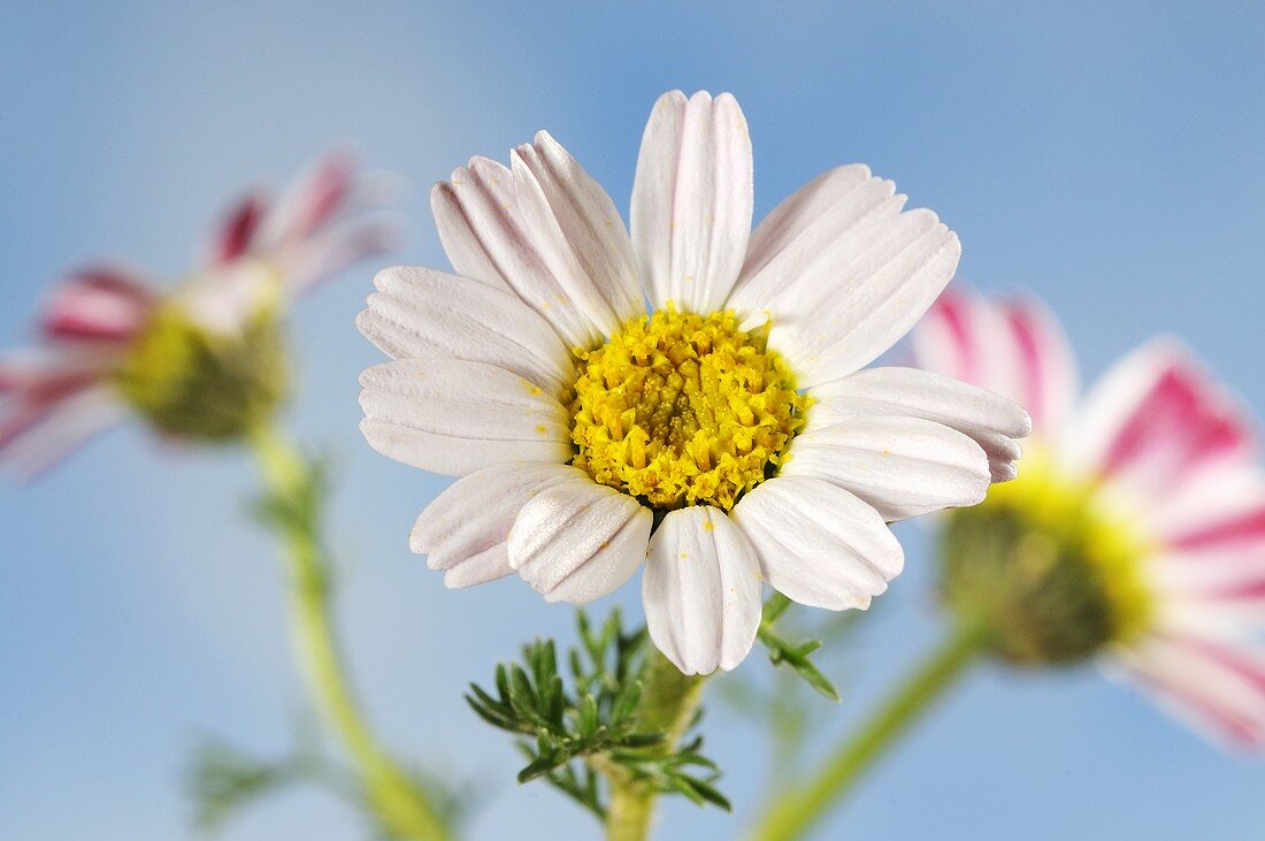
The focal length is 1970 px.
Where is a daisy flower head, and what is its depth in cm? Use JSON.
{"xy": [677, 384], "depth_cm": 9.1}
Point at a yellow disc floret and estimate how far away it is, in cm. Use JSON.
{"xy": [684, 410], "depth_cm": 9.2}
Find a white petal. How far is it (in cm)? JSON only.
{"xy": [692, 200], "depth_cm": 9.0}
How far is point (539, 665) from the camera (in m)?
0.092
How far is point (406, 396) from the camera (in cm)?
8.4
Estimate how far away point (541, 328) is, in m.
0.089
